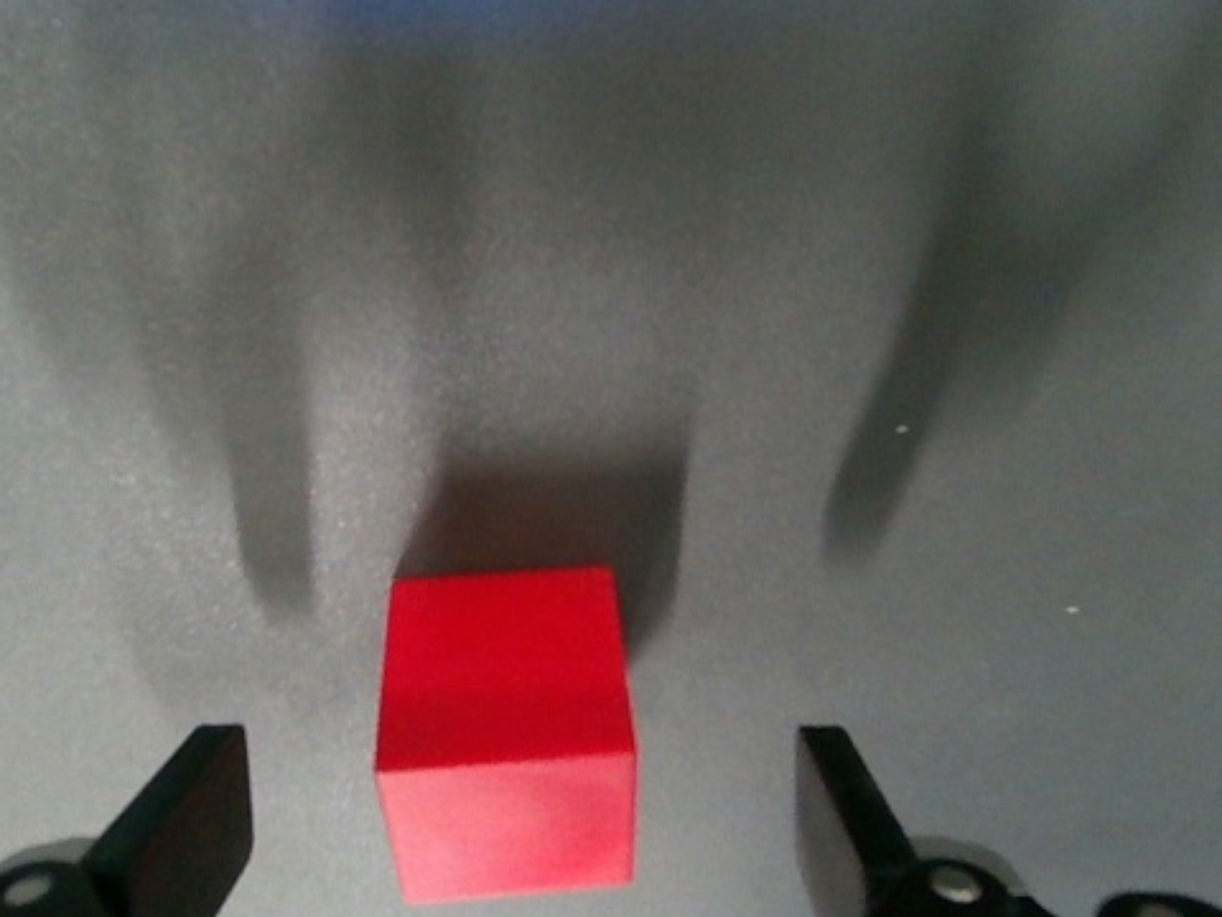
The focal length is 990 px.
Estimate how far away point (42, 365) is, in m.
0.136
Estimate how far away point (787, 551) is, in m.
0.165
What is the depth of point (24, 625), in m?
0.165
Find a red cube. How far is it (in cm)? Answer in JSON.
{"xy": [505, 770], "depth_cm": 13.1}
